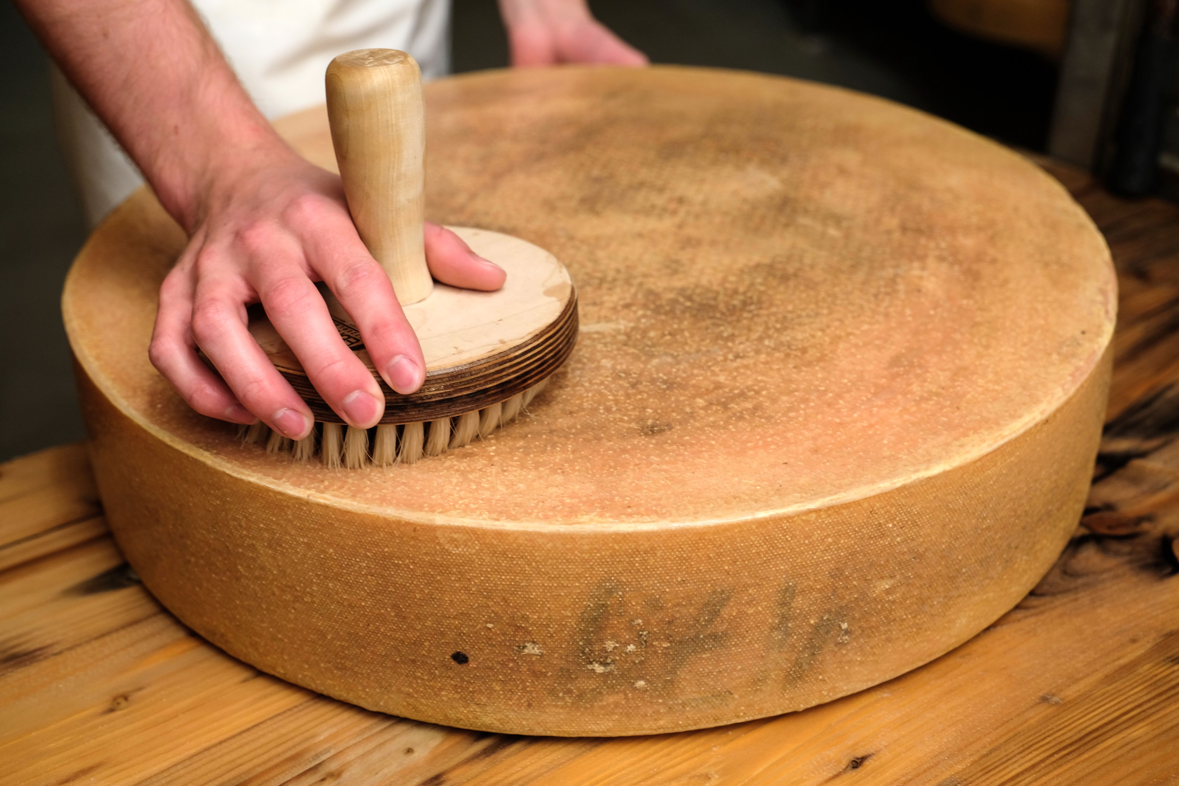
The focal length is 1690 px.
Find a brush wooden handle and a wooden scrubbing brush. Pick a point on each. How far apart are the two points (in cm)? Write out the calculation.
Brush wooden handle: at (383, 158), depth ≈ 82.1 cm
Wooden scrubbing brush: at (442, 315), depth ≈ 85.1 cm
Offset in the image plane ≈ 7.9 cm
Depth offset = 85.1 - 82.1 = 3.0 cm
Distance = sqrt(offset in the image plane^2 + depth offset^2) = sqrt(7.9^2 + 3.0^2) = 8.5 cm
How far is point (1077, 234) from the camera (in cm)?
103.2
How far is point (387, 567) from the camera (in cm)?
81.0
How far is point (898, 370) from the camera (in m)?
0.90
